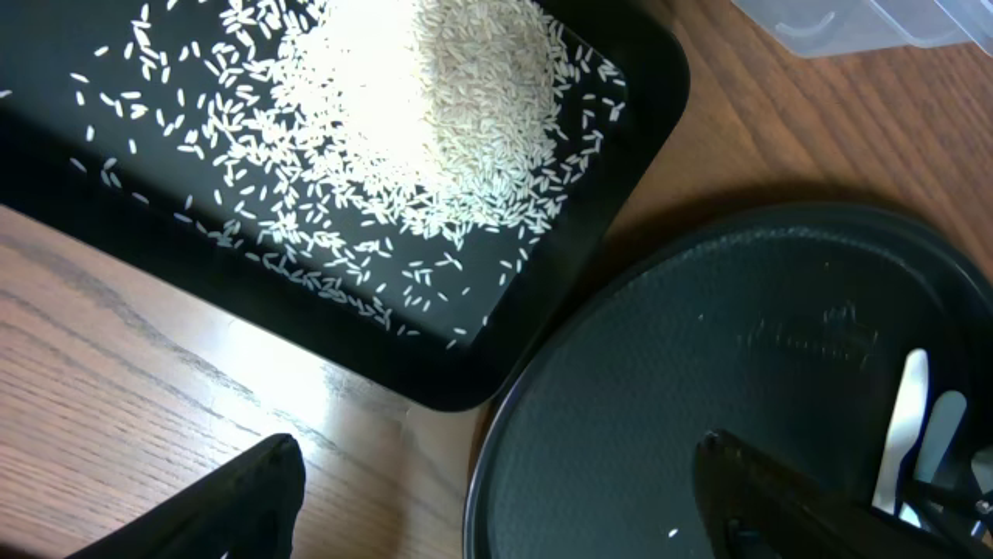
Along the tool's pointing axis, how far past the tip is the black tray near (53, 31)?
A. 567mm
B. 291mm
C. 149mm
C. 149mm
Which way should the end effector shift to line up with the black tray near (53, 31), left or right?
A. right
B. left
B. left
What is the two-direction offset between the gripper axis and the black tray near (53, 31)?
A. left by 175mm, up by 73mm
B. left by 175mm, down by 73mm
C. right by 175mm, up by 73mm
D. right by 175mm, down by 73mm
A. left by 175mm, up by 73mm
